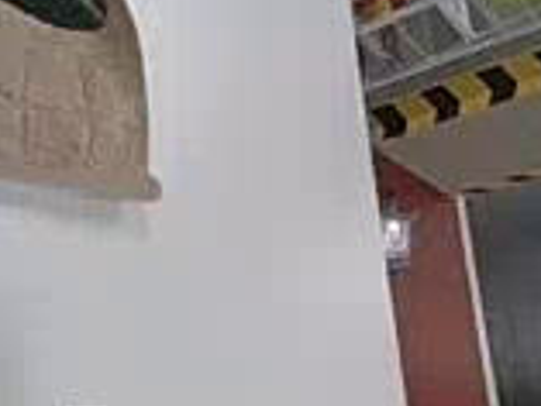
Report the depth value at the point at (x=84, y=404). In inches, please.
11.6 inches
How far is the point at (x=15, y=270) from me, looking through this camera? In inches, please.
11.4 inches
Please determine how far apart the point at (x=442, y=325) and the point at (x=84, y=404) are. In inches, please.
98.4 inches
